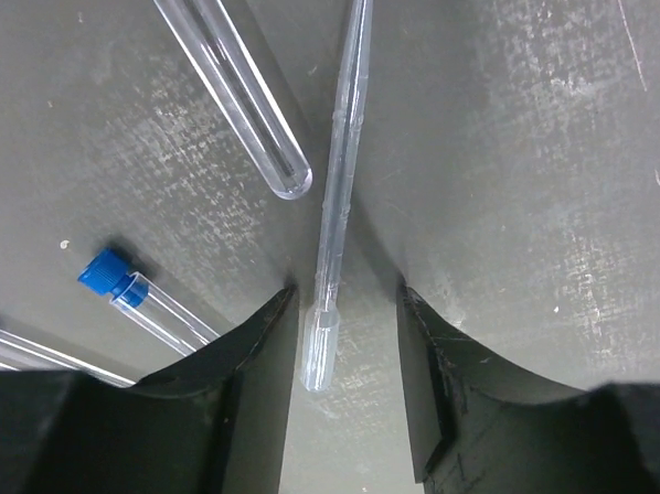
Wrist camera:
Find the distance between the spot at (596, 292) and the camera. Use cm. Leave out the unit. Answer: 14.7
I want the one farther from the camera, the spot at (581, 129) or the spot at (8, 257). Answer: spot at (8, 257)
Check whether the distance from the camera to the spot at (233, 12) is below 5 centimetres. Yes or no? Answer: No.
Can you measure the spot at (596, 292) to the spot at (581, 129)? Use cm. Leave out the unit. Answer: 6.3
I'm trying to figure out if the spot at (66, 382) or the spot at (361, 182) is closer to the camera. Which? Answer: spot at (66, 382)
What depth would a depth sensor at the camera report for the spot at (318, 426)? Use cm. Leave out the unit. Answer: 19.3
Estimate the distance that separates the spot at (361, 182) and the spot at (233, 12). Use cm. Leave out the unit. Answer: 5.4
